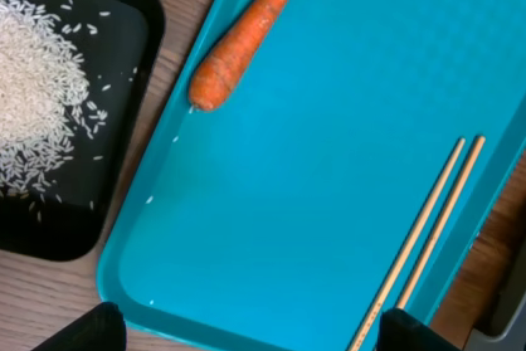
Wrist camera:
Which direction along each gripper axis, and how far, to get the fingertips on the teal tray at column 418, row 52?
A: left 0.14 m; up 0.02 m; forward 0.28 m B: right 0.14 m; up 0.02 m; forward 0.28 m

B

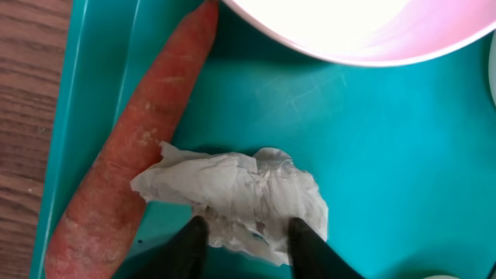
Which direction along each gripper axis, and how far, to get the fingertips on the teal tray at column 386, row 130?
A: left 0.07 m; down 0.02 m; forward 0.04 m B: right 0.07 m; down 0.02 m; forward 0.04 m C: left 0.07 m; up 0.02 m; forward 0.04 m D: right 0.07 m; up 0.02 m; forward 0.04 m

D

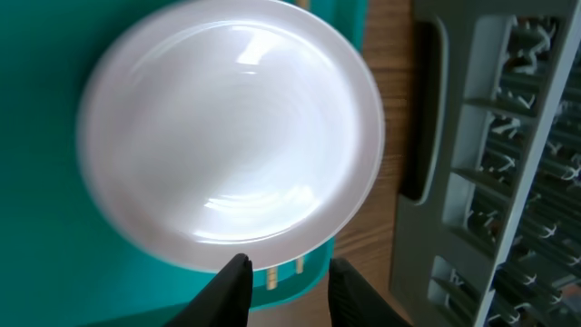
Which direction along each gripper axis, and how far, to get the fingertips on the white bowl at column 231, row 121?
A: left 0.04 m; up 0.01 m; forward 0.12 m B: right 0.04 m; up 0.01 m; forward 0.12 m

A

